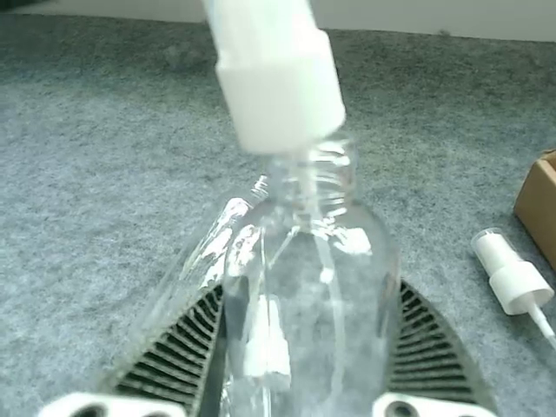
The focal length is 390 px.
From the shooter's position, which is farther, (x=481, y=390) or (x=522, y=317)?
(x=522, y=317)

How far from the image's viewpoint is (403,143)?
282 mm

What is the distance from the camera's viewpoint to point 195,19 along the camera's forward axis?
43.9 cm

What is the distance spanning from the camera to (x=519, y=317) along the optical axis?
0.193 meters

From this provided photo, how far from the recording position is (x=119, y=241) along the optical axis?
0.808 feet

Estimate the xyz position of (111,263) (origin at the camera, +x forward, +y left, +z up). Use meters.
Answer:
(0.236, 0.106, -0.033)

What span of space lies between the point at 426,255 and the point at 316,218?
0.151 m

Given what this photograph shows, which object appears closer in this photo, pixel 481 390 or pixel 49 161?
pixel 481 390

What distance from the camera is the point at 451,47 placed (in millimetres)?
357

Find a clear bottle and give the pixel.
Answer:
(304, 261)

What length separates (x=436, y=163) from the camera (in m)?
0.267

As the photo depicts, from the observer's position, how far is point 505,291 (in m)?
0.189

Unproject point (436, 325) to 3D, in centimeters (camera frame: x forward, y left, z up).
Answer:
(9.6, -3.6, -2.9)

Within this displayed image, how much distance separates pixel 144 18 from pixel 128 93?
154 mm

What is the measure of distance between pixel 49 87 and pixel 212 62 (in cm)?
15.8

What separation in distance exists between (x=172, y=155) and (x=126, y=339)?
141 mm

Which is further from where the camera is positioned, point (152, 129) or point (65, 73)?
point (65, 73)

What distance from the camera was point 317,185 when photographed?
0.288 feet
